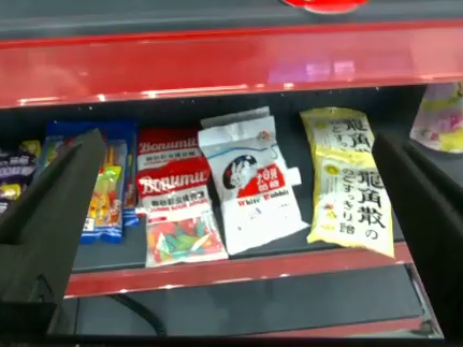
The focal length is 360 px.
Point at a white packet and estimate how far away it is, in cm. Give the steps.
Position in the image: (261, 216)
Opposite edges: (231, 123), (268, 242)
Span in pixels = √((268 − 231)² + (242 − 123)²) = 125 px
Physical span ≈ 20.9 cm
Distance from the camera = focal length × physical span ÷ span in pixels = 360 × 20.9 ÷ 125 = 60.2 cm
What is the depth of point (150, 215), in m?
0.566
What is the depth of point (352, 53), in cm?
22.6
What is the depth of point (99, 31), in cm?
21.3
